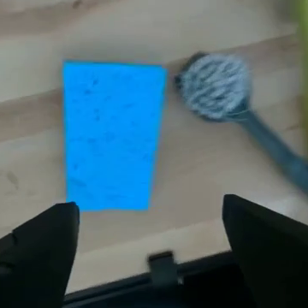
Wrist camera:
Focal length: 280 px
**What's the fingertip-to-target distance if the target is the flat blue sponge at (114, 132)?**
87 millimeters

